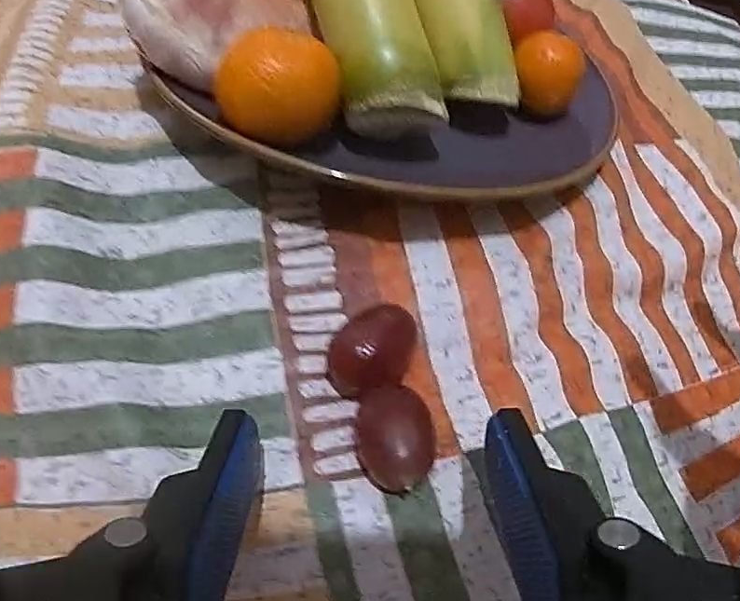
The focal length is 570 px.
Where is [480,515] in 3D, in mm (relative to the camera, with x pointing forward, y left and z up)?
(134, -27, -54)

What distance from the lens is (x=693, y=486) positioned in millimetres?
147

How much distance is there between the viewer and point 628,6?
289 millimetres

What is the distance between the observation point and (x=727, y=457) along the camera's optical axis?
0.509 feet

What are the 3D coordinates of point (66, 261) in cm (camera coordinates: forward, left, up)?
(14.9, 8.7, 1.1)

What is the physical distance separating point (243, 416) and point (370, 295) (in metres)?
0.063

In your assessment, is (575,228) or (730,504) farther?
(575,228)

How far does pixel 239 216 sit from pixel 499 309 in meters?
0.083

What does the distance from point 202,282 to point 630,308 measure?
139 mm

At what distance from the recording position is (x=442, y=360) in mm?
159

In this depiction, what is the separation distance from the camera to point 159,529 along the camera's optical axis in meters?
0.079

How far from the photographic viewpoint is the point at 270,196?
17.7cm

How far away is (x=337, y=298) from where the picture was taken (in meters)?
0.161

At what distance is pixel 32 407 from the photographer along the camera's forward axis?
129 mm

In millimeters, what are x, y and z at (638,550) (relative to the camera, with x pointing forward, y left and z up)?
(71, -39, -37)

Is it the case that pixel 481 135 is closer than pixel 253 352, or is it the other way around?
pixel 253 352

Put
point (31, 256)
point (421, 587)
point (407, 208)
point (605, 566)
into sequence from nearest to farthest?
point (605, 566) < point (421, 587) < point (31, 256) < point (407, 208)

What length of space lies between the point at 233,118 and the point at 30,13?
13.8 cm

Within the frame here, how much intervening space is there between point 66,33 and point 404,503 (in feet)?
0.719

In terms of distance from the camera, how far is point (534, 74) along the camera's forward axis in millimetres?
197

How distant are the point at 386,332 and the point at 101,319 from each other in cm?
7.8

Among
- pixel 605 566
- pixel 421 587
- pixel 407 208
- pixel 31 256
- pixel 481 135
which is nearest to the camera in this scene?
pixel 605 566

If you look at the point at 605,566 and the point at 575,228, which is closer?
the point at 605,566
